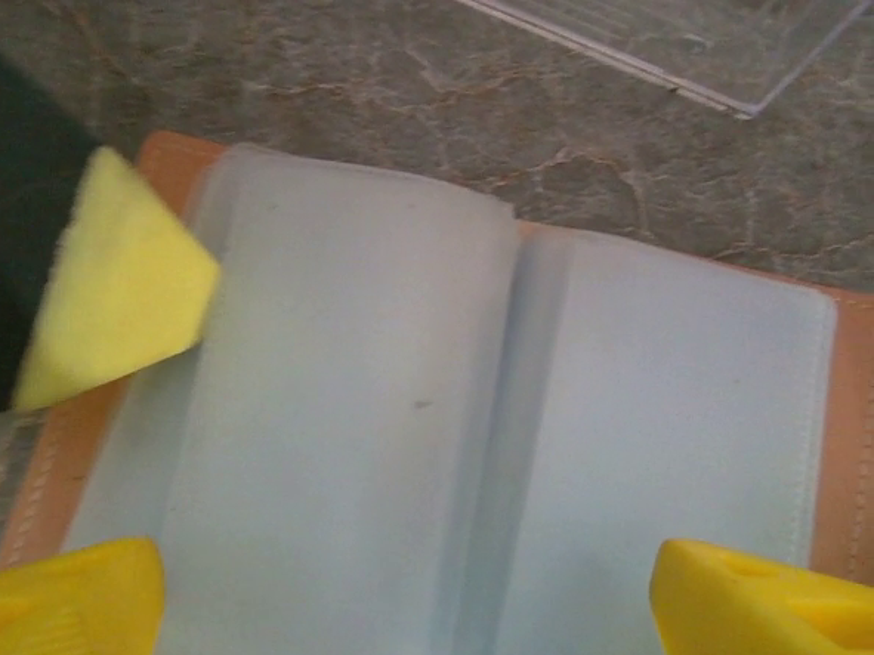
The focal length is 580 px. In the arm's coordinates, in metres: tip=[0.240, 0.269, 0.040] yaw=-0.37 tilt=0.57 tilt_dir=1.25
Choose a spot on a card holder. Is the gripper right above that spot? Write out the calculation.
Card holder: pixel (519, 444)
Where the gripper would land: (410, 558)
Offset right in the picture ≈ 0.020 m
Offset up in the picture ≈ 0.020 m
Picture right, in the arm's axes = (cos(yaw), sin(yaw)) = (cos(-0.37), sin(-0.37)) = (0.932, -0.362)
Picture up, in the arm's axes = (-sin(yaw), cos(yaw)) = (0.362, 0.932)
Move = offset right × picture right + offset up × picture up = 0.020 × (0.932, -0.362) + 0.020 × (0.362, 0.932) = (0.026, 0.011) m
New position = tip + move = (0.240, 0.269) + (0.026, 0.011) = (0.266, 0.280) m
Distance to move = √(0.026² + 0.011²) = 0.028 m
Lined up (within 0.02 m)? 0.028 ≥ 0.02, so no
